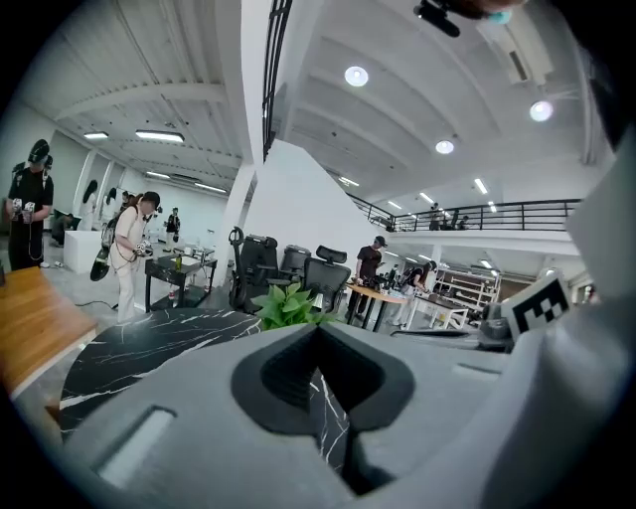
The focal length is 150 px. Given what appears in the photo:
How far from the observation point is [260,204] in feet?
10.997

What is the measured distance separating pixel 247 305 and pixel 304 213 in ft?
9.176

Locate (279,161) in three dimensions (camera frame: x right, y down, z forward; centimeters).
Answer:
(-97.5, -232.4, 345.2)

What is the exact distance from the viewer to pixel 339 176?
8070 millimetres

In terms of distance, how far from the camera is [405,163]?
17.657 ft

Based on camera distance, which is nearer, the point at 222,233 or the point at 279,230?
the point at 222,233

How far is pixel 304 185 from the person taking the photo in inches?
144.70

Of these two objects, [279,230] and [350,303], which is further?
[279,230]

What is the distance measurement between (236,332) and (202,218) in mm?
5601

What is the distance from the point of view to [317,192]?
3.796m

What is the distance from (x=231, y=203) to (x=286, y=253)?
144.8cm

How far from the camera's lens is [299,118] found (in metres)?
4.487

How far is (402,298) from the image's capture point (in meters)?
1.891

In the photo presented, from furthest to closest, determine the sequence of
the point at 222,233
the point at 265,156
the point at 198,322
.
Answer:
the point at 265,156 > the point at 222,233 > the point at 198,322

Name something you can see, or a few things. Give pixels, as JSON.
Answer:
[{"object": "plant", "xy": [289, 304]}]

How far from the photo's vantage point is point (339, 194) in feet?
13.192

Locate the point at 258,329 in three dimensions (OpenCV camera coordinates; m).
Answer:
(-0.252, 0.332, 0.577)

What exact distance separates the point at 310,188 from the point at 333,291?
9.728 feet
